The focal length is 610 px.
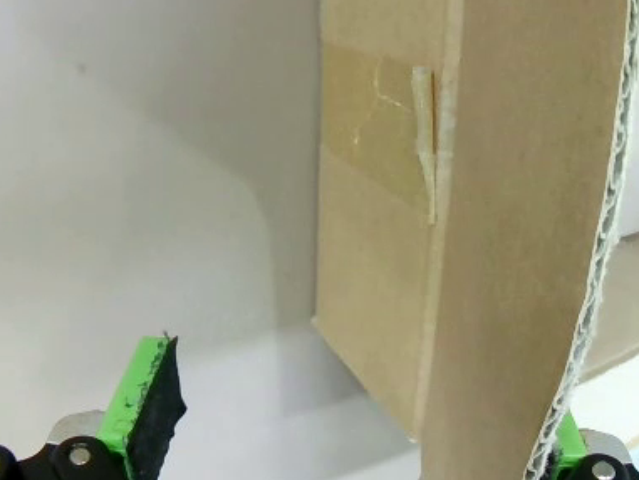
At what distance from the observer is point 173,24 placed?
230 mm

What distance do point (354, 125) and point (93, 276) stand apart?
13.2 cm

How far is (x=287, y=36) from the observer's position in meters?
0.25

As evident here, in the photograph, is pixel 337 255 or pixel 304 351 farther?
pixel 304 351

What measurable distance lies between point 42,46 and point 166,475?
238 millimetres

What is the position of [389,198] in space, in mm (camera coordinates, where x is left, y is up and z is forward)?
(-24, 14, 208)

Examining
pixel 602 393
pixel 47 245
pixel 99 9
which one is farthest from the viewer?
pixel 602 393

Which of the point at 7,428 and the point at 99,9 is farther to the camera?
the point at 7,428

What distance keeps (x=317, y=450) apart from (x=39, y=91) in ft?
0.86

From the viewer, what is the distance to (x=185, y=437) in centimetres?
31.6

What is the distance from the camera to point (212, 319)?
0.29 meters

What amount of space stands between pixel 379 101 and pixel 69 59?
12.2cm

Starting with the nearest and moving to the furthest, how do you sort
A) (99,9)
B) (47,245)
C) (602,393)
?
(99,9), (47,245), (602,393)

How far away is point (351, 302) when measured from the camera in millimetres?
264

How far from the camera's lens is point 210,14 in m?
0.23

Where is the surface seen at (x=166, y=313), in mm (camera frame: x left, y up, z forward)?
(72, -35, 281)

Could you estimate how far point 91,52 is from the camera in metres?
0.22

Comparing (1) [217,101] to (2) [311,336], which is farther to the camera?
(2) [311,336]

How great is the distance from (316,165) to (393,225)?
0.09 m

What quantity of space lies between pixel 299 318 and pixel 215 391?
0.195ft

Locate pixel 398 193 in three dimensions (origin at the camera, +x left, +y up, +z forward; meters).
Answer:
(-0.026, 0.015, 0.201)

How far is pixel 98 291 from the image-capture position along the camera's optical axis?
261 millimetres

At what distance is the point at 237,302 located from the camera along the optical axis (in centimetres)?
29.6
